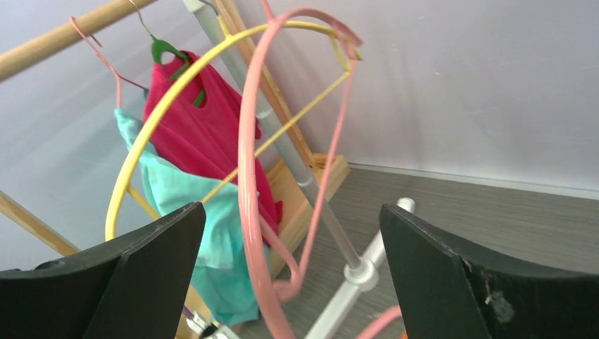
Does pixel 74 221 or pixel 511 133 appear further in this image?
pixel 74 221

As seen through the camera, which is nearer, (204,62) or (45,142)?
(204,62)

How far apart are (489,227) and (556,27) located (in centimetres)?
31.5

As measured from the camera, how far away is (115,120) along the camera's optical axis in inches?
25.31

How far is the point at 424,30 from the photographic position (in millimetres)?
501

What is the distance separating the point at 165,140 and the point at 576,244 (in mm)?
623

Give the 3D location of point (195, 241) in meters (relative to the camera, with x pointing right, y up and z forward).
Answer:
(-0.045, -0.031, 0.138)

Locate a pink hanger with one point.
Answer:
[243, 183]

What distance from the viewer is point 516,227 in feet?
1.664

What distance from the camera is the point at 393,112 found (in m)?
0.655

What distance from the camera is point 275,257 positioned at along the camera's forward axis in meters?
0.658

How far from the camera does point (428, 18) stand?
487mm

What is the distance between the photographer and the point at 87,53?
597 millimetres

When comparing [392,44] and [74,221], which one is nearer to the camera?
[392,44]

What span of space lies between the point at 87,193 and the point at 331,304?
1.749 feet

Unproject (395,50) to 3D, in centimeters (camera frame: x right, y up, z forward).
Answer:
(18.3, 22.5, 55.6)

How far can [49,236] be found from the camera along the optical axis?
455 mm

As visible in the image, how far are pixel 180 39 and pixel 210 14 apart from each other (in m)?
0.491
